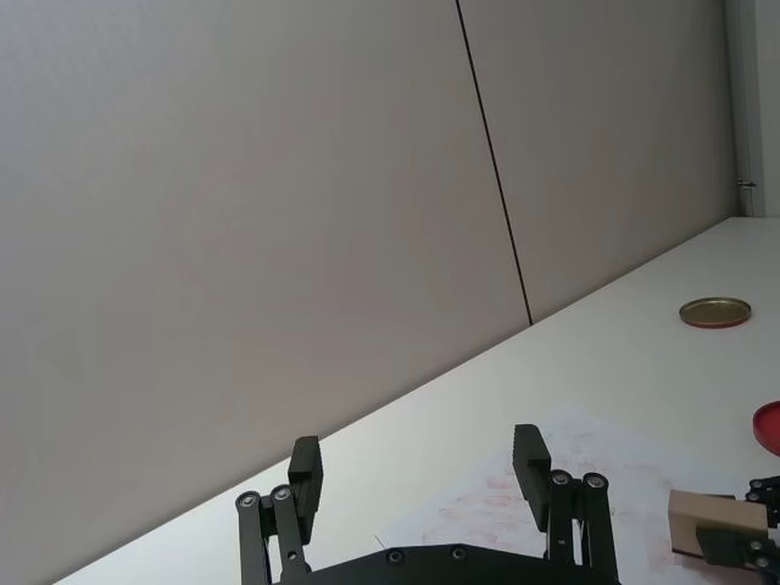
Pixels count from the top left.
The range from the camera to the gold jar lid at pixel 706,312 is 50.9 centimeters.
